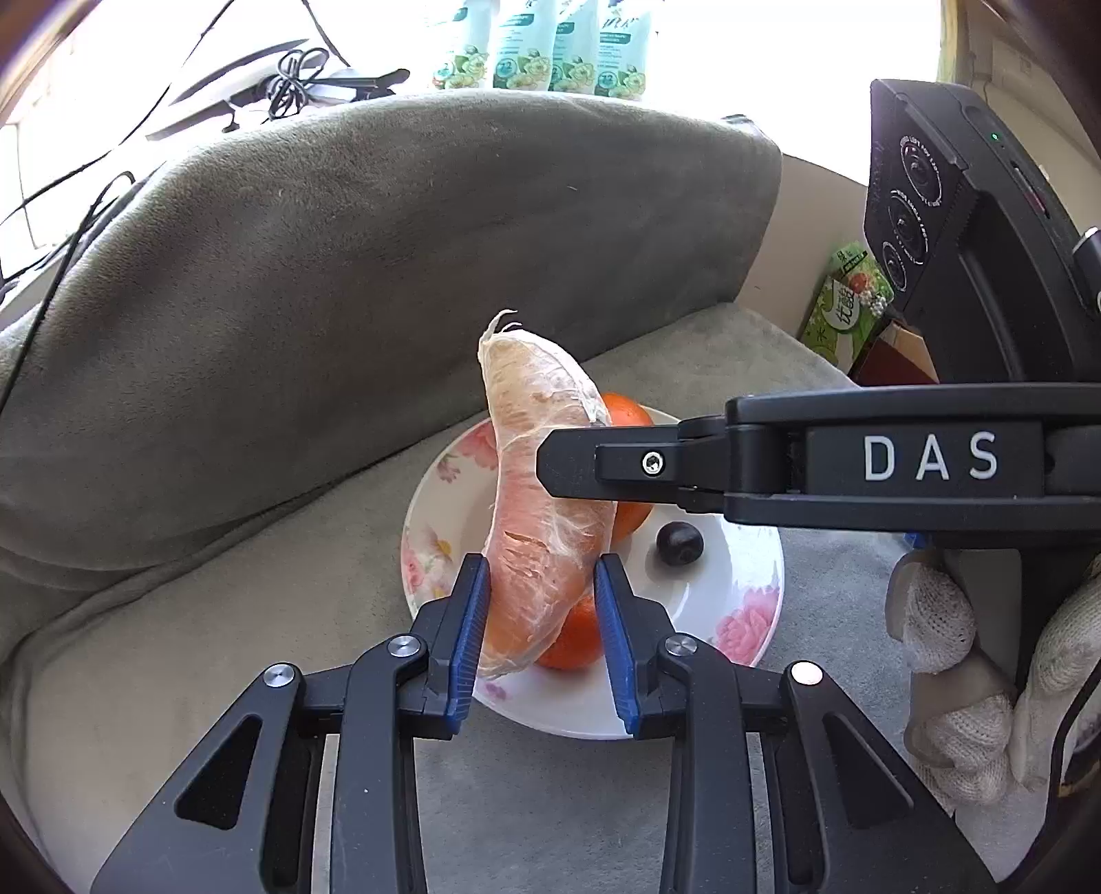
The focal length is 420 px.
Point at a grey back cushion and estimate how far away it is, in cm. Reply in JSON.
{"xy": [344, 309], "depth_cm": 16.3}
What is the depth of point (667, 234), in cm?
27.6
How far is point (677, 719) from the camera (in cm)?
6.2
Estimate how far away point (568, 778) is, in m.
0.139
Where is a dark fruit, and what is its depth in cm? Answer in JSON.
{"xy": [677, 542], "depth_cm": 19.4}
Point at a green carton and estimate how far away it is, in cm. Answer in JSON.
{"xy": [846, 304], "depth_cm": 55.7}
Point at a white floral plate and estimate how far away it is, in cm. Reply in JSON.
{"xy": [742, 605], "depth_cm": 17.1}
